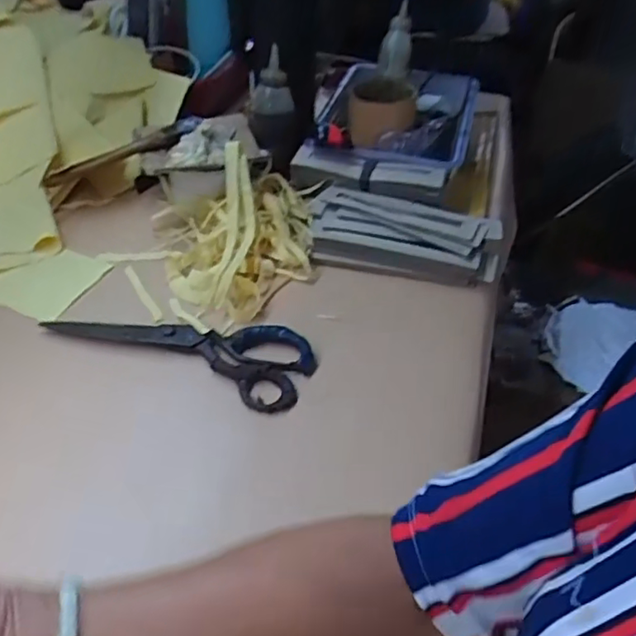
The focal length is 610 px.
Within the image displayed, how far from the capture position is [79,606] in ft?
0.918

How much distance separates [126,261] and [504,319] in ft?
1.536

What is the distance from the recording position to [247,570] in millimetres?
300

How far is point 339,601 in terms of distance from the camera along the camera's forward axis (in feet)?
0.959

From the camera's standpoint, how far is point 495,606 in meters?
0.283

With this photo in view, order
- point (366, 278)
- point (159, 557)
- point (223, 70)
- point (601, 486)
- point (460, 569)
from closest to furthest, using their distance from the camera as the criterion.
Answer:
1. point (601, 486)
2. point (460, 569)
3. point (159, 557)
4. point (366, 278)
5. point (223, 70)

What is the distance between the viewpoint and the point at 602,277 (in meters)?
0.933

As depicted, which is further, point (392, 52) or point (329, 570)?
point (392, 52)

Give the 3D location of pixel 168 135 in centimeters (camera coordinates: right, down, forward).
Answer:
(-15.0, -18.4, 61.6)

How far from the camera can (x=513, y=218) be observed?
0.767 metres

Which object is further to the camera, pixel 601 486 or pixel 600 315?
pixel 600 315

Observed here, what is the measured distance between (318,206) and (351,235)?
0.202 feet

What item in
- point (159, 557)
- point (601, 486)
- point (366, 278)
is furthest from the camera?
point (366, 278)

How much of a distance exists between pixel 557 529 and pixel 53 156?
0.620m

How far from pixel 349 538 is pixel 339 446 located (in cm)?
17.9

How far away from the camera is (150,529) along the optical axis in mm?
497

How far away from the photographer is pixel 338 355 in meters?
0.517

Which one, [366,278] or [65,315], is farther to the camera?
[366,278]

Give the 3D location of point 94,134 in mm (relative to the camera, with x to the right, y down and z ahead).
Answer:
(-255, -210, 698)

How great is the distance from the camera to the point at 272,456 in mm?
491

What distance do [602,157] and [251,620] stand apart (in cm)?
84.6

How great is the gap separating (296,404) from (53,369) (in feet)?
0.682

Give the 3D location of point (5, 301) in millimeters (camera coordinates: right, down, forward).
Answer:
(-281, -15, 549)
